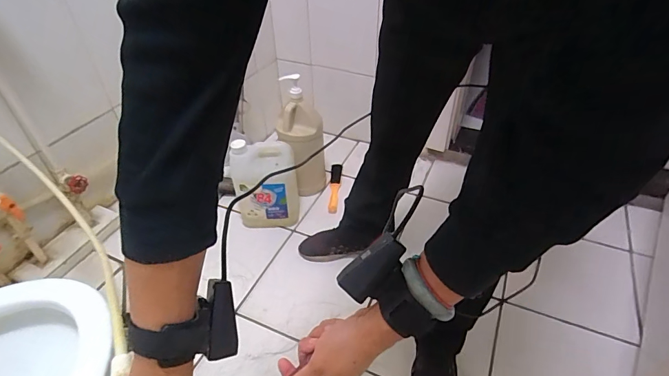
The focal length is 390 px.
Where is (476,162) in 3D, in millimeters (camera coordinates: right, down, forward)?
(225, -40, 618)

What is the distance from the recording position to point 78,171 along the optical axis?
110.1 cm

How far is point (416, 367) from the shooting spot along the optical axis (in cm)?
81.8

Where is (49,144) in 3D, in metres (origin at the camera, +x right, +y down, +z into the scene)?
(-0.744, -0.112, 1.018)

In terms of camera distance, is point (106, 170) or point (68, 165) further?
point (106, 170)

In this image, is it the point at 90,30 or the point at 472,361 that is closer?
the point at 472,361

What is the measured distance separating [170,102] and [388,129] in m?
0.550

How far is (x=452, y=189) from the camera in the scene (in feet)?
4.403

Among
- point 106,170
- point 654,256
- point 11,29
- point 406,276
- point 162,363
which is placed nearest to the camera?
point 162,363

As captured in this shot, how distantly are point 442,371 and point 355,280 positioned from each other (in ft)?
1.845

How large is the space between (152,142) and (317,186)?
1.046m

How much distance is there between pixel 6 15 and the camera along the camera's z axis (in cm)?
88.5

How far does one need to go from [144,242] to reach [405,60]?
0.548 m

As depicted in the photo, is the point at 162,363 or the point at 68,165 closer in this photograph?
the point at 162,363

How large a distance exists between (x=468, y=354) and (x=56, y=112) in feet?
3.899

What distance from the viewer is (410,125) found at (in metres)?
0.754

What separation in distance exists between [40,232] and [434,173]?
1.217m

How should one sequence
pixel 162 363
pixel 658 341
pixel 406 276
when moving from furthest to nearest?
pixel 658 341 > pixel 406 276 > pixel 162 363

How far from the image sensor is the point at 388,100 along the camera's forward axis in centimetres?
74.0

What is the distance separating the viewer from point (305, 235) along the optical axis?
1.159m

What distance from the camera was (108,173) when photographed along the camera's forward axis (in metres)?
1.237

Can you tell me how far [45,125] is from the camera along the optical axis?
3.304 feet

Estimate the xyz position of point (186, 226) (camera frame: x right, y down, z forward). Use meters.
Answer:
(-0.110, 0.029, 0.291)
